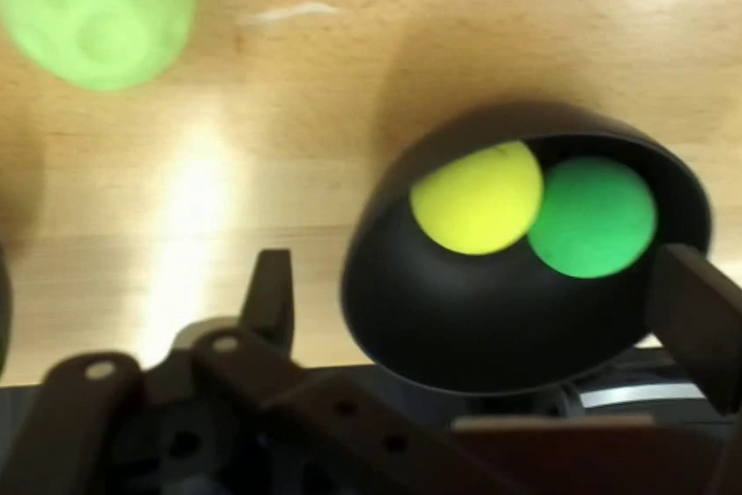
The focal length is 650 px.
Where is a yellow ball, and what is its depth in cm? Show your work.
Pixel: (477, 200)
Endpoints: (424, 232), (541, 174)
Size in the image = √((541 − 424)² + (232 − 174)²) = 131 px
Physical size ≈ 6.0 cm
Distance from the camera = focal length × physical size ÷ size in the image = 650 × 6.0 ÷ 131 = 29.8 cm
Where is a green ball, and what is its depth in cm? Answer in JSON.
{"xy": [592, 217], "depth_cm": 29.5}
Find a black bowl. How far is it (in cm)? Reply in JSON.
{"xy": [497, 324], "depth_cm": 37.1}
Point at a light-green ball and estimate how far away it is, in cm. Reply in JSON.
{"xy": [95, 10], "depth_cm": 20.7}
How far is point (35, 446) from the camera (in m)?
0.087
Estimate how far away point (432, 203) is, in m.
0.293
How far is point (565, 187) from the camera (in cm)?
30.0
